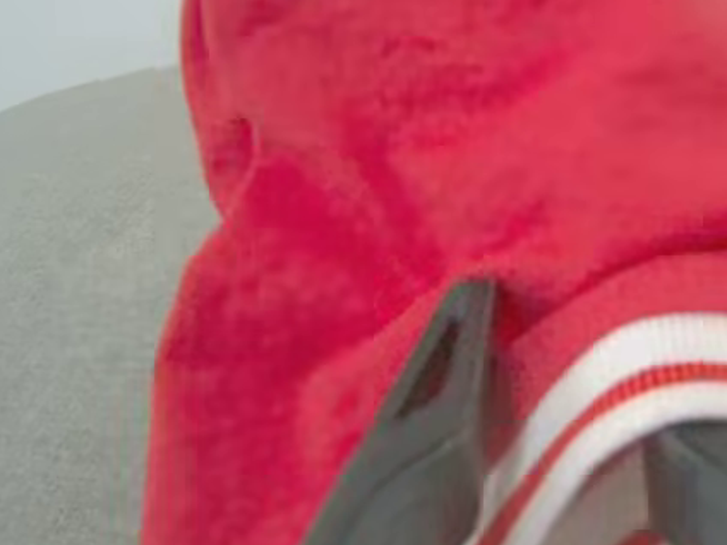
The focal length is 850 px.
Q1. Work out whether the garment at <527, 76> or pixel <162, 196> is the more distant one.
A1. Pixel <162, 196>.

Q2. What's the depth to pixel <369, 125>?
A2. 0.136 meters.

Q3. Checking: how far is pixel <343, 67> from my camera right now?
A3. 0.136 meters.

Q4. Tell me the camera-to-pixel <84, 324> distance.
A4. 0.318 meters.

